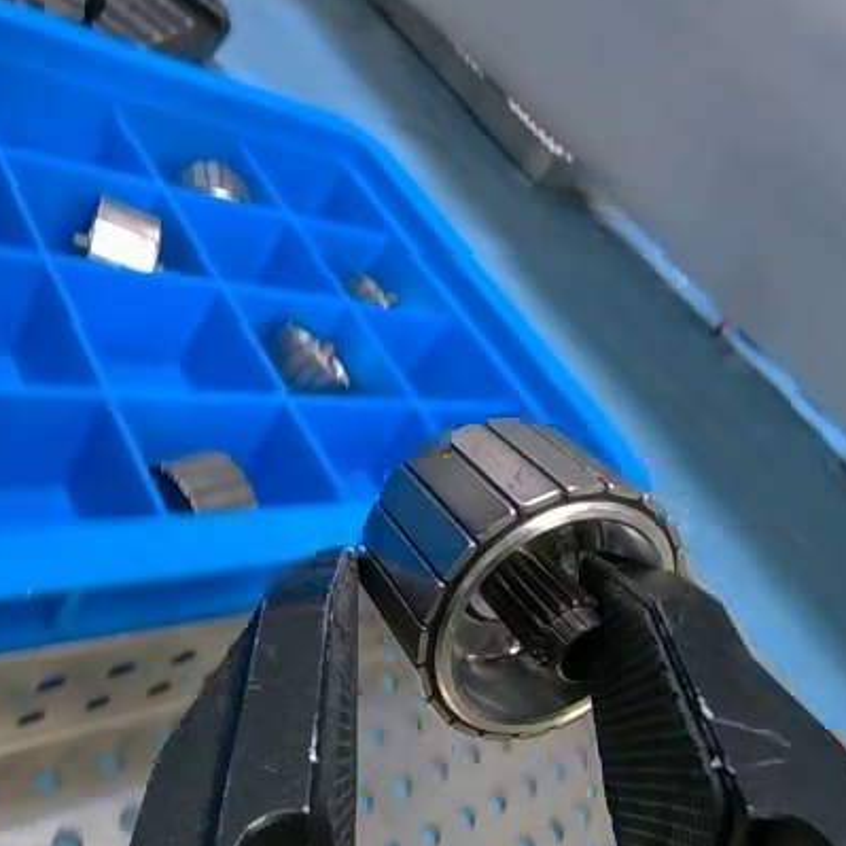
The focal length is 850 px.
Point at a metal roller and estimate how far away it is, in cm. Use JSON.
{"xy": [484, 524], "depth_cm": 9.1}
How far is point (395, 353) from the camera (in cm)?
32.6
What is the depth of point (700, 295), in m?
0.676
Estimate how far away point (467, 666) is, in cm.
9.9
